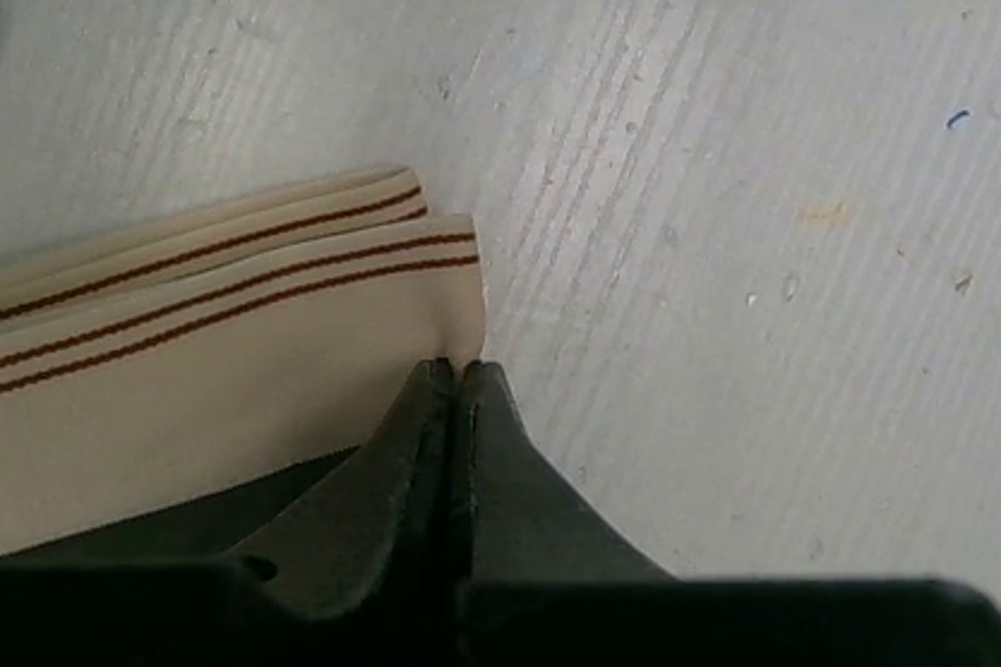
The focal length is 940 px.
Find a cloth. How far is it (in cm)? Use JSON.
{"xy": [152, 365], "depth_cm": 14.2}
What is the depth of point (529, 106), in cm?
15.9
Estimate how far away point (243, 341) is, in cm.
14.6
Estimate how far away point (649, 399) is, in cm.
16.6
